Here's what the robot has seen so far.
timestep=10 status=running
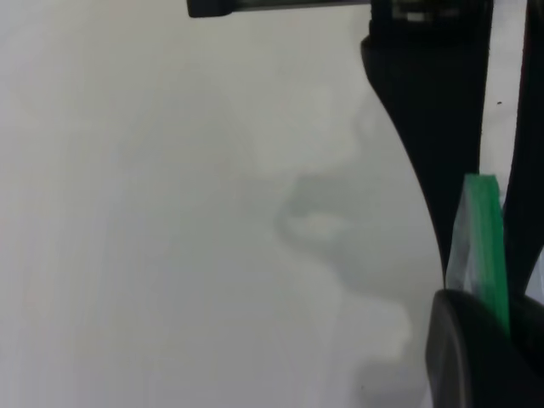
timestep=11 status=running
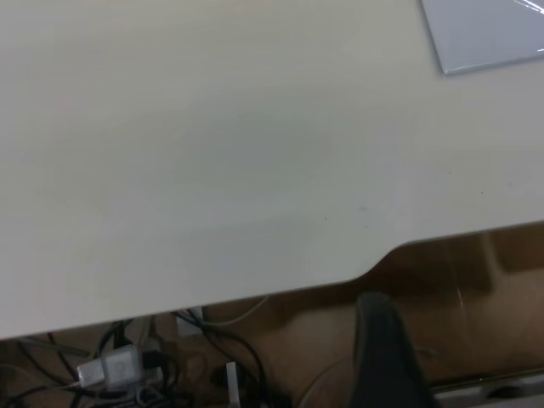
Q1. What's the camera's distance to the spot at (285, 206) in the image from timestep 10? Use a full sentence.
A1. Along the camera's viewing axis, the spot at (285, 206) in the image from timestep 10 is 30.0 cm out.

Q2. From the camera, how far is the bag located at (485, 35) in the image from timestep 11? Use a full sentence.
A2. The z-distance from the camera to the bag located at (485, 35) in the image from timestep 11 is 49.4 cm.

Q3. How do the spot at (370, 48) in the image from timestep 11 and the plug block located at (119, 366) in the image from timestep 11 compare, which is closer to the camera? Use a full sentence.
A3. Between the spot at (370, 48) in the image from timestep 11 and the plug block located at (119, 366) in the image from timestep 11, the one closer to the camera is the spot at (370, 48) in the image from timestep 11.

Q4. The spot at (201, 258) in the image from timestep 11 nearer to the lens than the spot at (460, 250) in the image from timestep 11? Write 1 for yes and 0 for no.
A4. 1

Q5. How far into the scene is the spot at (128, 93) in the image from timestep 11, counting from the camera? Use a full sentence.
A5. The spot at (128, 93) in the image from timestep 11 lies at roughly 48.5 cm from the camera.

